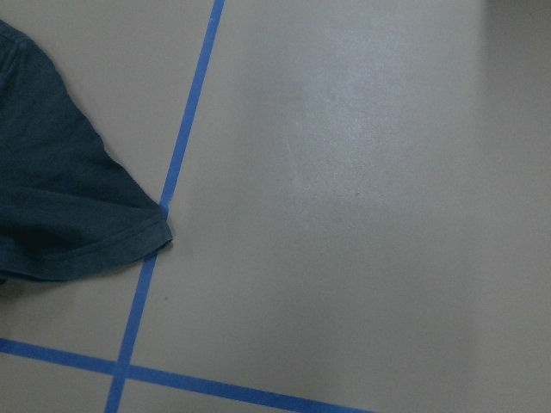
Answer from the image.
The range from the camera to the spot at pixel (56, 246) is 12.7 inches.
Out of the spot at pixel (58, 132) and the spot at pixel (132, 385), the one further from the camera is the spot at pixel (58, 132).
The spot at pixel (123, 58) sits 14.8 inches from the camera.
The distance between the camera and the spot at pixel (93, 22) comes out to 15.3 inches.
